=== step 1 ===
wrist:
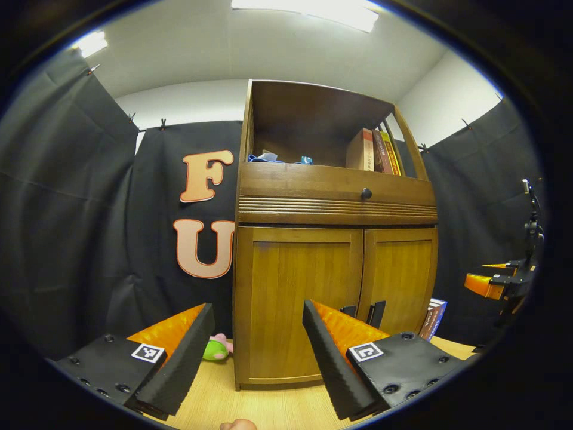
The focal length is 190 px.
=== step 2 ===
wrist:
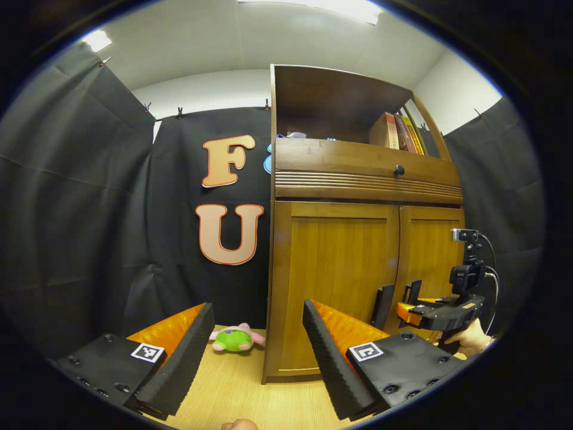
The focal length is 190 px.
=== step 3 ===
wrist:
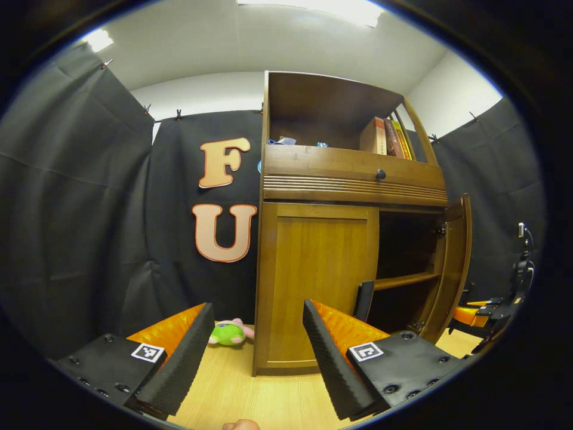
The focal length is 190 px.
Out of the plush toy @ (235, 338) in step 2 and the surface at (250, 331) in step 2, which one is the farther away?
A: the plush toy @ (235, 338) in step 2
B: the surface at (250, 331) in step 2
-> B
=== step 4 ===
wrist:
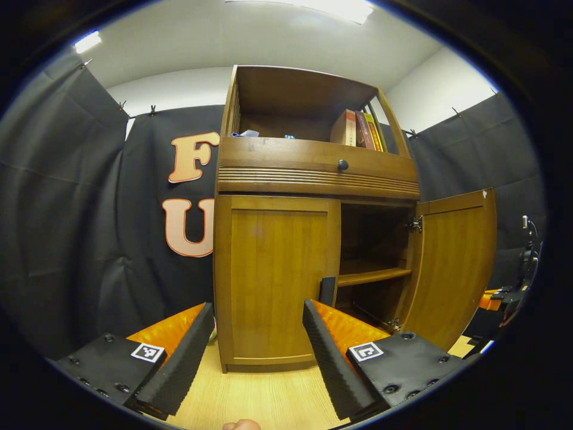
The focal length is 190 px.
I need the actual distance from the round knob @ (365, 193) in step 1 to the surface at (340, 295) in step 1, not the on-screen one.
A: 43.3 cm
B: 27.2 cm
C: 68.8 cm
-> B
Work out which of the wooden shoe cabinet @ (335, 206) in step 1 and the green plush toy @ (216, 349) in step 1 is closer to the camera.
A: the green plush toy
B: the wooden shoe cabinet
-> B
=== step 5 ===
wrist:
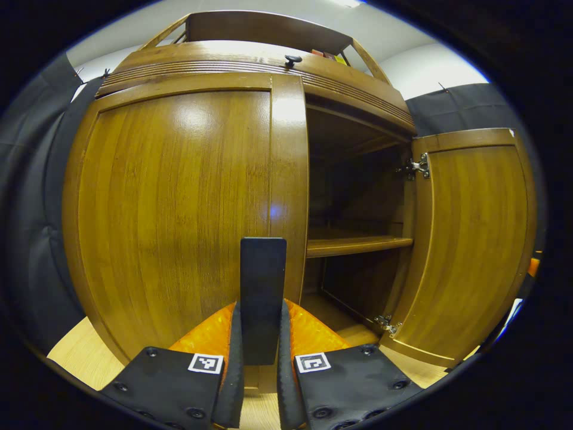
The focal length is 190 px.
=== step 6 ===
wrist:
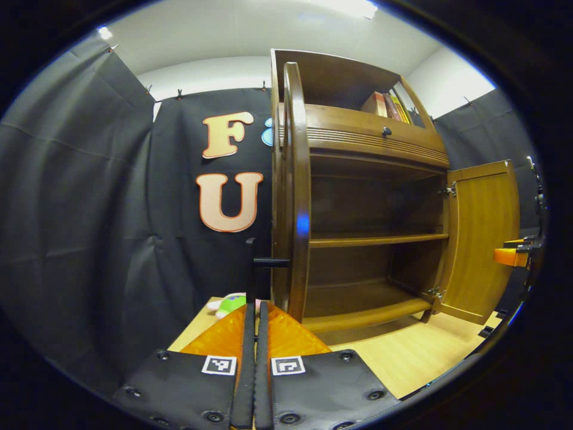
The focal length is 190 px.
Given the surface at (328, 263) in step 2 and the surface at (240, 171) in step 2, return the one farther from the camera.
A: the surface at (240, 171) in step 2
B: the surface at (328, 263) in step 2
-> A
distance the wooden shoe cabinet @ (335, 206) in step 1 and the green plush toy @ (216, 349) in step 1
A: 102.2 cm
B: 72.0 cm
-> B
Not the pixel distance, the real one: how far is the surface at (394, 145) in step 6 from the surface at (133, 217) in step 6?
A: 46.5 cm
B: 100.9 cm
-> B
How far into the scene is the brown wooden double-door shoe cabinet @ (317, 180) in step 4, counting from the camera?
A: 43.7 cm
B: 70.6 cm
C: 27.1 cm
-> A
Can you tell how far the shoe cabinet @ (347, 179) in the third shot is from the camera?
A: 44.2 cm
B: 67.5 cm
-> A
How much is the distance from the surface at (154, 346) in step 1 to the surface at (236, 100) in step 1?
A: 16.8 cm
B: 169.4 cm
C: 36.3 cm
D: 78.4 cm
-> B
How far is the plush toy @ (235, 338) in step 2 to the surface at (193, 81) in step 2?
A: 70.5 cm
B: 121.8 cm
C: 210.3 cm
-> C
